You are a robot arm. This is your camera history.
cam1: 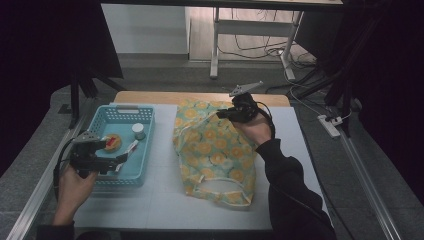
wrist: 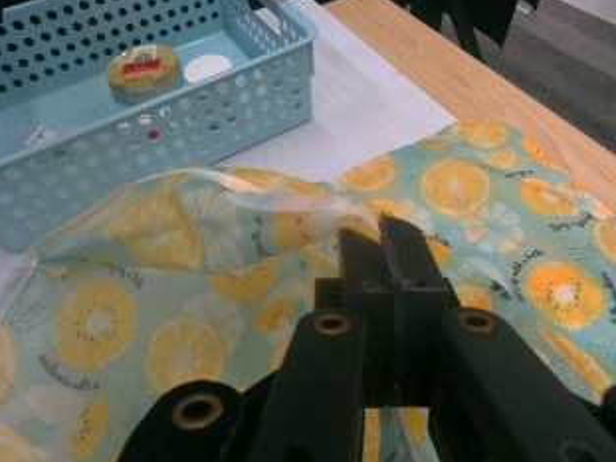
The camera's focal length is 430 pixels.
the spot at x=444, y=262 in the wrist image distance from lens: 29 cm
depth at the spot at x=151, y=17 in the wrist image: 45 cm
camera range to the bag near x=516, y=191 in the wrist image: 31 cm
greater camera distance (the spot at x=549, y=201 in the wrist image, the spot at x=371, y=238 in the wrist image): The spot at x=549, y=201 in the wrist image
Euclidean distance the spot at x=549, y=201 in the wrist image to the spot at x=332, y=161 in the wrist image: 17 cm
